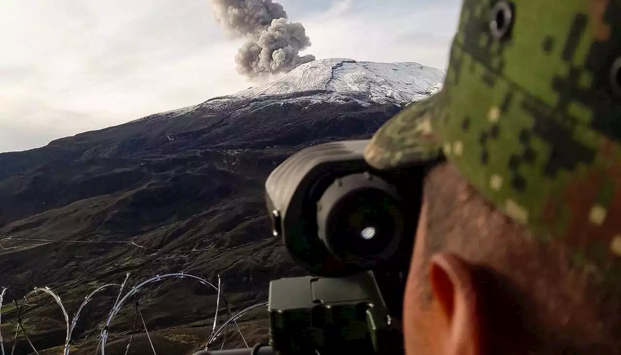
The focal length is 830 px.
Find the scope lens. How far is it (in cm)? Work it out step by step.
Location: (363, 224)
Endpoints: (330, 248), (395, 200)
Apparent size = √((395 − 330)² + (248 − 200)²) = 81 px
Real size ≈ 5.2 cm
Depth = focal length × real size ÷ apparent size = 830 × 5.2 ÷ 81 = 53.3 cm
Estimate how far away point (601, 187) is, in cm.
51.3
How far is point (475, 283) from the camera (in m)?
0.517
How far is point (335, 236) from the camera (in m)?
0.538
